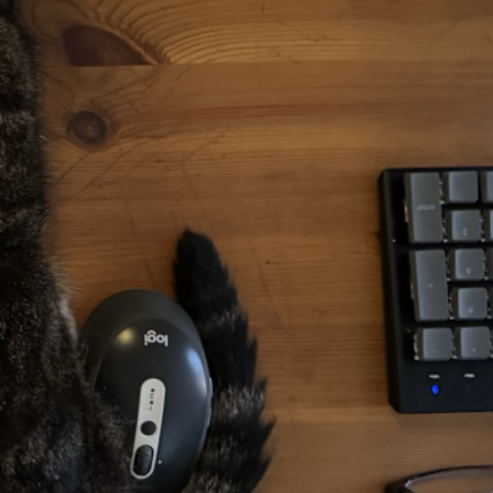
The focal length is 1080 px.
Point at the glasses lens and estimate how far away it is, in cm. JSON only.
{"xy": [461, 486], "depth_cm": 54.1}
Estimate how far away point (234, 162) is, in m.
0.56
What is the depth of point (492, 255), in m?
0.54
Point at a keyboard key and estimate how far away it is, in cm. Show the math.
Pixel: (430, 285)
Edges: (425, 250), (433, 320)
Size in the image = √((433 - 425)² + (320 - 250)²) = 70 px
Actual size ≈ 3.5 cm
Distance = focal length × actual size / size in the image = 1080 × 3.5 / 70 = 54.0 cm
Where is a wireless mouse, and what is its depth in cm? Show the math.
Pixel: (152, 385)
Edges: (130, 291), (175, 492)
Size in the image = √((175 - 130)² + (492 - 291)²) = 206 px
Actual size ≈ 10.3 cm
Distance = focal length × actual size / size in the image = 1080 × 10.3 / 206 = 54.0 cm
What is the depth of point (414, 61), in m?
0.57
